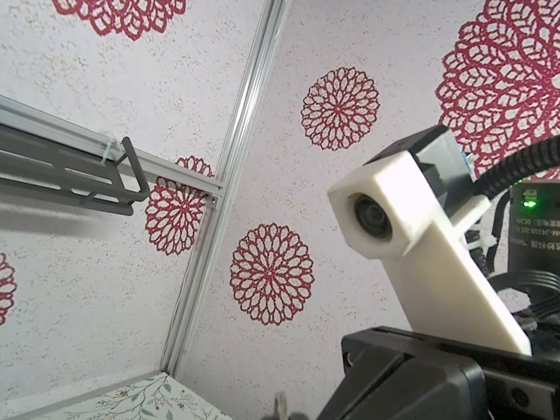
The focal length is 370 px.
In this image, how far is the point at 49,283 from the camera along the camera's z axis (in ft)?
1.93

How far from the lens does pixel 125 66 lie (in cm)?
60.5

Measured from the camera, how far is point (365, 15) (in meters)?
0.78

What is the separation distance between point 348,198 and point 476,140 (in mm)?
610

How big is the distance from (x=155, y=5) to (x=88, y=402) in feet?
2.12

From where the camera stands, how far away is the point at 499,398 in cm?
12.7

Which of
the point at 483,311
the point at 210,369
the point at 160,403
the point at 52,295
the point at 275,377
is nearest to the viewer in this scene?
the point at 483,311

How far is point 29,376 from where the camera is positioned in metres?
0.59

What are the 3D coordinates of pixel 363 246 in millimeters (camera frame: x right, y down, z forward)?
(34, 14, 149)

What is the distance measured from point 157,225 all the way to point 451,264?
69.3 centimetres

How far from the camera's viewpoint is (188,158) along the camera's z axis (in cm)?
77.9

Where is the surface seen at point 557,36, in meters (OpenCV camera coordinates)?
(0.458, -0.266, 0.611)

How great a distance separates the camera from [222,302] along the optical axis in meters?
0.85

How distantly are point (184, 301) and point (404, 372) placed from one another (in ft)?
2.59

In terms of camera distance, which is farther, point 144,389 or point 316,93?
point 316,93

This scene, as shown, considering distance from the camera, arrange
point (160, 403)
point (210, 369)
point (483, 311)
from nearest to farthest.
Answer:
1. point (483, 311)
2. point (160, 403)
3. point (210, 369)

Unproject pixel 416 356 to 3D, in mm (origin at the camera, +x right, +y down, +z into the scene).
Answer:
(54, 55, 142)

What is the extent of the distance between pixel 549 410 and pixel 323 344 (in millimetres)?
650

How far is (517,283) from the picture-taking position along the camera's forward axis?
16.3 cm

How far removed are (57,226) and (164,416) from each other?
1.193ft

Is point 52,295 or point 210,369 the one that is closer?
point 52,295

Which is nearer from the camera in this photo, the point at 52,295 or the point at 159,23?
the point at 52,295

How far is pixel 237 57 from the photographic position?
32.61 inches
